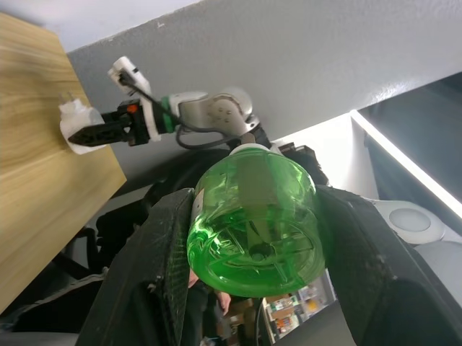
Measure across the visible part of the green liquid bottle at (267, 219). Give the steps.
Physical size ≈ 3.5 cm
Endpoints: (190, 229), (316, 213)
Size in pixels = √((316 - 190)² + (229 - 213)²) = 127 px
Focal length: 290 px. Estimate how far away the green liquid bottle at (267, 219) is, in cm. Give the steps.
Depth = focal length × physical size / size in pixels = 290 × 3.5 / 127 = 8.0 cm
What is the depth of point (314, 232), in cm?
7.9
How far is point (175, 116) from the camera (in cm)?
40.5
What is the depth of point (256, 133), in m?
0.44
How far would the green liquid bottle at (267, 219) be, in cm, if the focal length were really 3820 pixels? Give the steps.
Depth = focal length × physical size / size in pixels = 3820 × 3.5 / 127 = 105.3 cm
